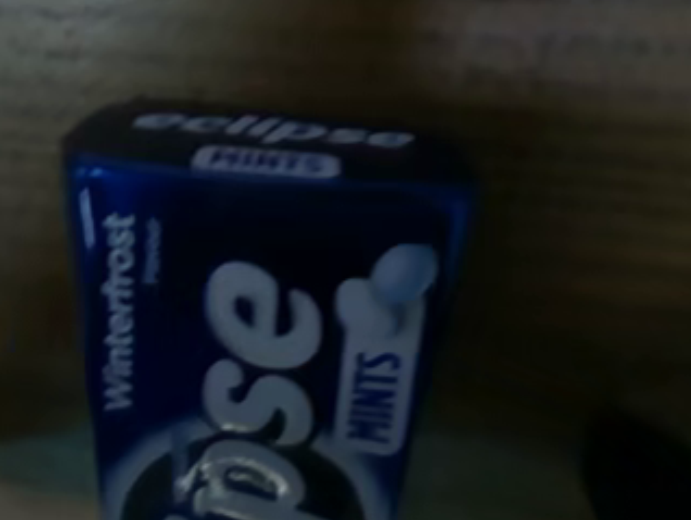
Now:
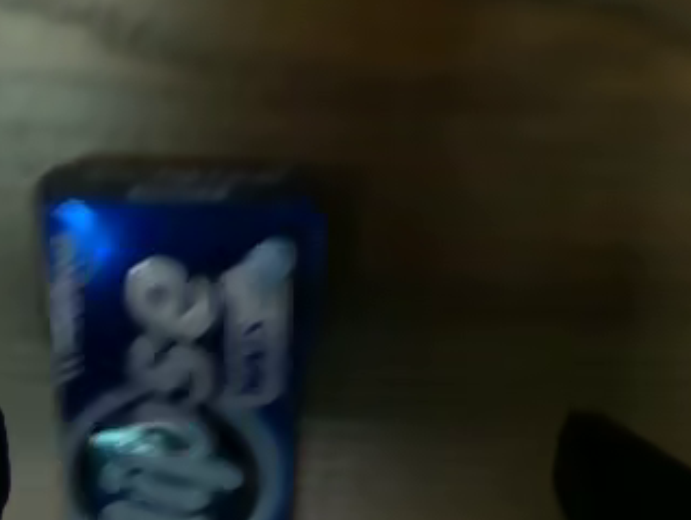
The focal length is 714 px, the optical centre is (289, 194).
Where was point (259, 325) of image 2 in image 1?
moved
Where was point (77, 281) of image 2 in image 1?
moved
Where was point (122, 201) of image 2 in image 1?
moved
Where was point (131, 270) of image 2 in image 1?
moved
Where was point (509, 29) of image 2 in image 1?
out of view
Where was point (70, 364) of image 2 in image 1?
moved
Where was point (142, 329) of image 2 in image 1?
moved
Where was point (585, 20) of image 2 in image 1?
out of view
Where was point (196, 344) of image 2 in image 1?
moved
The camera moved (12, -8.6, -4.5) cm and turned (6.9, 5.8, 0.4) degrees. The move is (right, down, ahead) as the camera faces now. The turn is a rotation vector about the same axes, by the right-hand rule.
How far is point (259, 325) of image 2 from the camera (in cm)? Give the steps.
Match in image 1: it moved, so can't triangulate
Depth ≈ 9.6 cm
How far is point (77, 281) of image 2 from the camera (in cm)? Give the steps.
Match in image 1: it moved, so can't triangulate
Depth ≈ 9.6 cm
